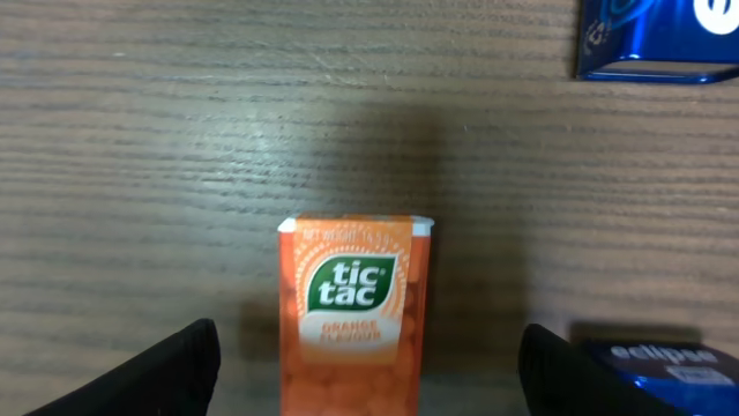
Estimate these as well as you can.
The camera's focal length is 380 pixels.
* **jaw alignment to the blue box at (652, 41):** right by 6.5 centimeters, up by 7.1 centimeters
* **gripper advance to level with the blue box at (652, 41):** 2.8 centimeters
* **EE vertical move in image to aim at the orange mint box at (352, 255):** up
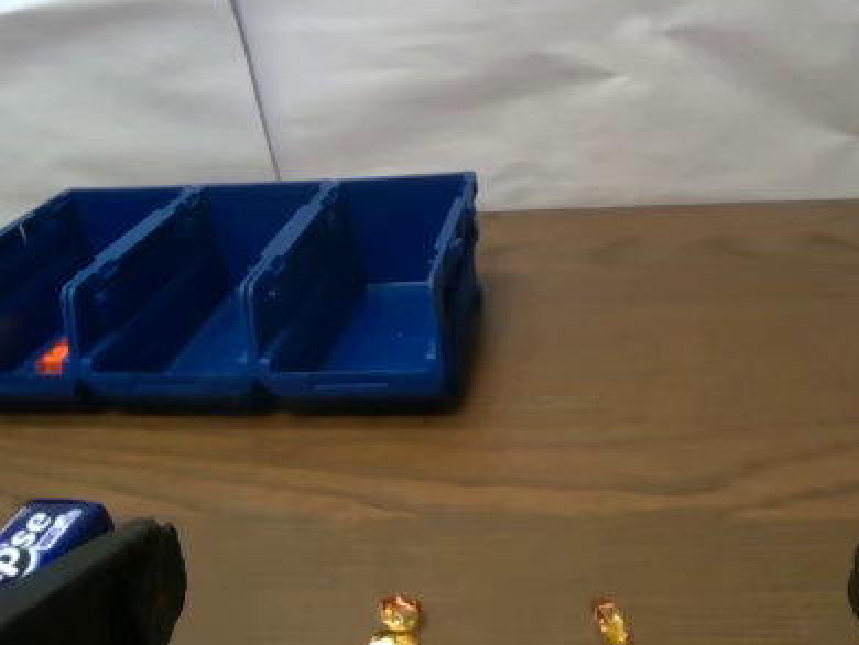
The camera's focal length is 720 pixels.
* **jaw alignment to the blue pack at (51, 527):** left by 20.0 centimeters, down by 14.8 centimeters
* **gripper advance to level with the blue pack at (51, 527):** 14.2 centimeters
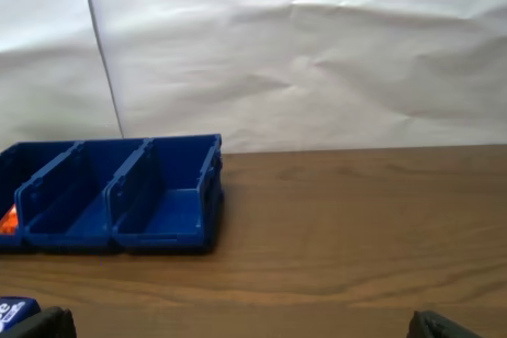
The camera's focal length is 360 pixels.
* **gripper advance to level with the blue box at (104, 193):** 24.1 centimeters
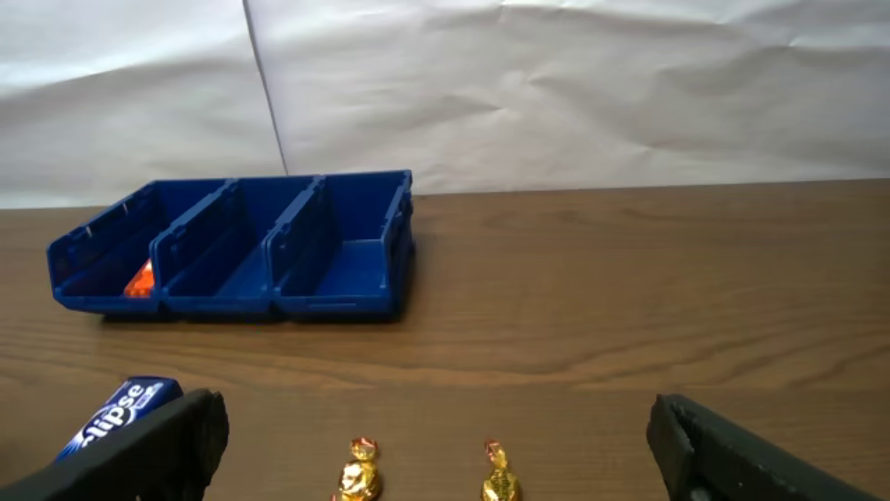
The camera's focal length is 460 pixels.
* **gripper advance to level with the blue box at (264, 245):** 24.1 centimeters
